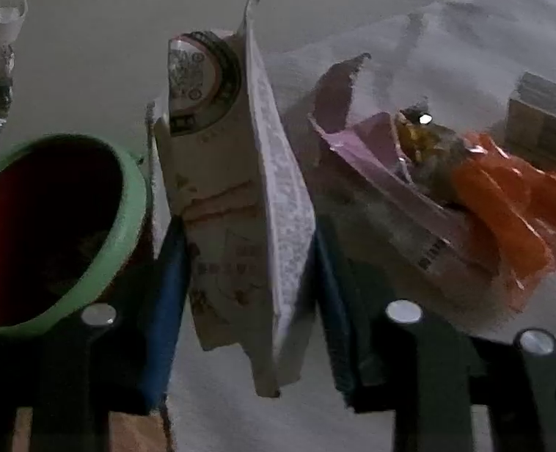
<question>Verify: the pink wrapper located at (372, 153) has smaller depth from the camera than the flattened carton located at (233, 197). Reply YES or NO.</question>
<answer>NO</answer>
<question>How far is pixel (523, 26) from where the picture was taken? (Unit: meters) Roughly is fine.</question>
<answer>I'd estimate 0.39 m.</answer>
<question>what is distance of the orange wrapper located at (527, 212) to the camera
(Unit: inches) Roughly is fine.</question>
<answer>It's roughly 10 in from the lens.</answer>
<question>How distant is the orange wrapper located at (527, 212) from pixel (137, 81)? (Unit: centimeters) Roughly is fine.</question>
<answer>My estimate is 54 cm.</answer>
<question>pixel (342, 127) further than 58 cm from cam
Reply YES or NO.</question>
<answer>NO</answer>
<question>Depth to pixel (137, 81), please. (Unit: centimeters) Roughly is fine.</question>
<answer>Its depth is about 60 cm.</answer>
